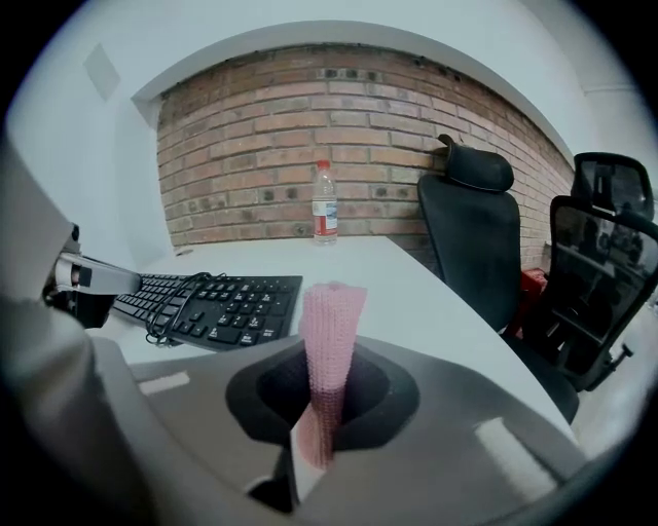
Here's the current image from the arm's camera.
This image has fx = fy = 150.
Operator: Figure out whether the surface at (253,162) or the folded pink knitted cloth located at (332,339) is nearer the camera. Tell me briefly.
Robot: It's the folded pink knitted cloth located at (332,339).
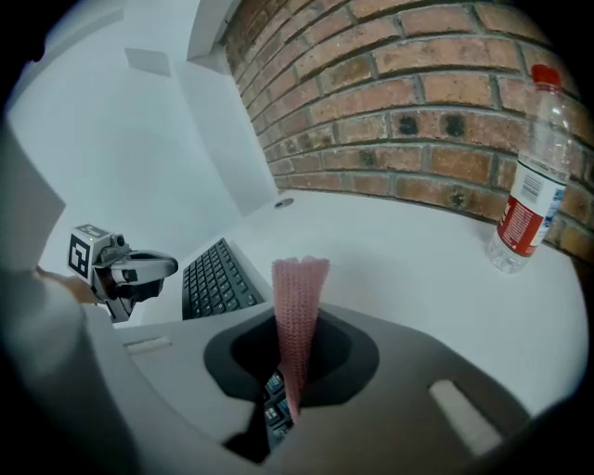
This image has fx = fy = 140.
Operator: Figure out whether the cloth located at (299,311) or the surface at (246,290) is nearer the camera. Tell me briefly.
Robot: It's the cloth located at (299,311).
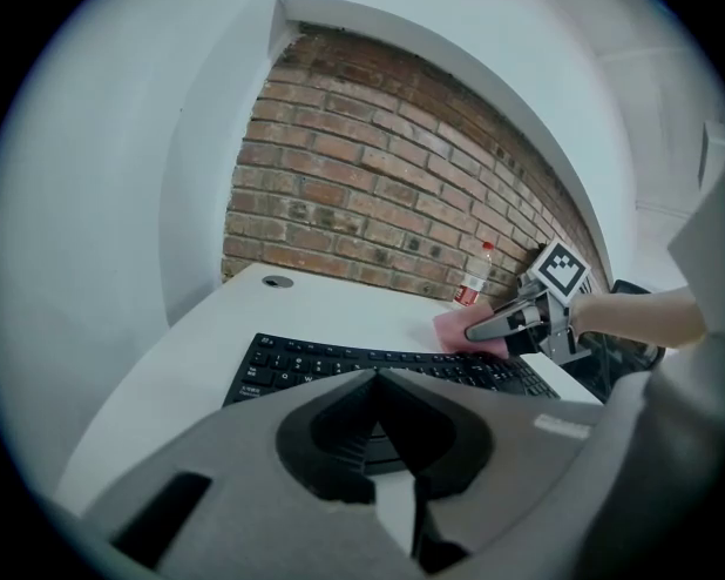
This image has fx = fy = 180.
Operator: Figure out whether the surface at (309,152) or the cloth located at (455,329) is nearer the camera. Tell me briefly.
Robot: It's the cloth located at (455,329).
